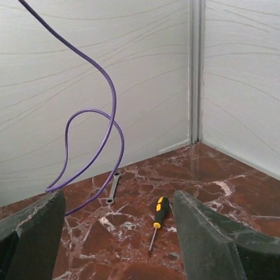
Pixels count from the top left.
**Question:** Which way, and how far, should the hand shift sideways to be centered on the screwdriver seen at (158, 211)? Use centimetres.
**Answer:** 8 centimetres right, more or less.

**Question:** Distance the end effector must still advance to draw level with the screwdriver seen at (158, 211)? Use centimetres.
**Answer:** About 19 centimetres, forward only.

